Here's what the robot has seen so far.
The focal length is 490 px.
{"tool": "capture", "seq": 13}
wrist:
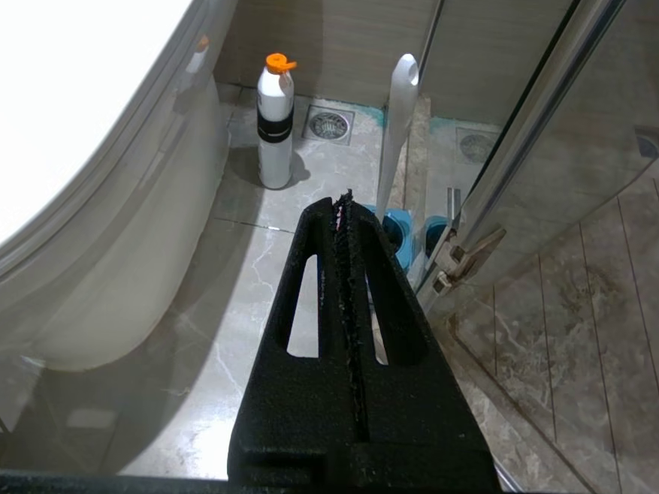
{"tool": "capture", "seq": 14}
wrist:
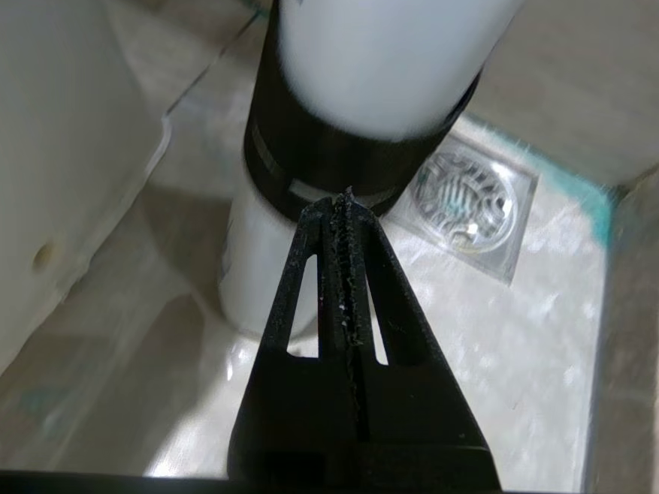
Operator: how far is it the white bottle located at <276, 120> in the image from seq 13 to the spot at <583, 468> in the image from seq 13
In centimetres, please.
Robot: The distance is about 65.2 centimetres.
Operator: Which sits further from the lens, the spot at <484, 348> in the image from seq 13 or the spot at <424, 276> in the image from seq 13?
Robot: Probably the spot at <484, 348> in the image from seq 13.
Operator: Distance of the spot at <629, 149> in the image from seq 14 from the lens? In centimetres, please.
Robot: I'd say 37.6 centimetres.
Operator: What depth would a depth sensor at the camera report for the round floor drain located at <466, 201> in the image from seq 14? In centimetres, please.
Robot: Approximately 38.3 centimetres.
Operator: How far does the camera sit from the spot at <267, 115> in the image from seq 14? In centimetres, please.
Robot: Maybe 13.2 centimetres.
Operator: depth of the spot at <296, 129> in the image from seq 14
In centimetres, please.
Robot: I'd say 12.5 centimetres.
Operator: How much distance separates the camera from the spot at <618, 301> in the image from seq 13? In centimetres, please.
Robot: About 80.4 centimetres from the camera.
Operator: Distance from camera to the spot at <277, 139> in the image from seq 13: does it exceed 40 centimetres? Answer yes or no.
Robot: Yes
